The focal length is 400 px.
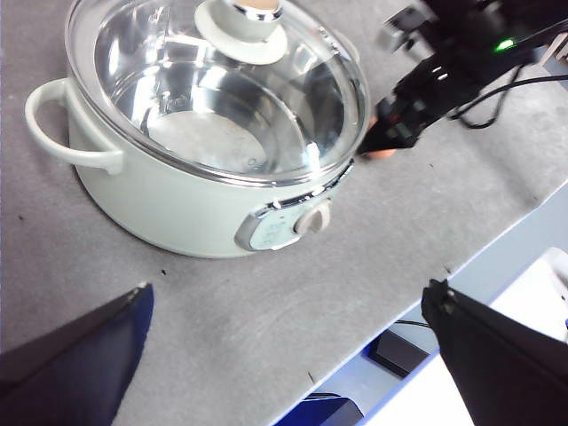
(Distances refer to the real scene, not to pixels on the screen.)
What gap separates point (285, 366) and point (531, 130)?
0.632 metres

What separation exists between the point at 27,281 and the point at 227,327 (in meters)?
0.160

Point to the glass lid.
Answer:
(221, 90)

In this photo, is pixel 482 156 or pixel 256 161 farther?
pixel 482 156

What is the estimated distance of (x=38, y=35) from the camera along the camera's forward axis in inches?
17.21

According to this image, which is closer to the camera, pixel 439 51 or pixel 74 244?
pixel 74 244

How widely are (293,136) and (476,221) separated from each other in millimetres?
284

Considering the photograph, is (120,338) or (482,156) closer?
(120,338)

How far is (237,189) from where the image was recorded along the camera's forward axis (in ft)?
0.880

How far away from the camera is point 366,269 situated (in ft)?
1.430

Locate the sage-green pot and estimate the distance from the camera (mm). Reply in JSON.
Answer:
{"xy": [160, 204], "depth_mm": 288}

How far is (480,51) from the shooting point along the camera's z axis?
35.8 cm

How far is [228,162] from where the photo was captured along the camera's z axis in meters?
0.426

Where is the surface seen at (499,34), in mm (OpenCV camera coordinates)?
(177, -152, 343)

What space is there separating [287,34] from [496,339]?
1.199 feet

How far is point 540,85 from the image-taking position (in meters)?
0.828

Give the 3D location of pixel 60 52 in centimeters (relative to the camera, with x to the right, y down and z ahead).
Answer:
(-24.8, -17.3, 43.6)

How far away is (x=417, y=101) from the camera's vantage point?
0.425 meters

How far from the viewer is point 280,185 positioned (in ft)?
0.923
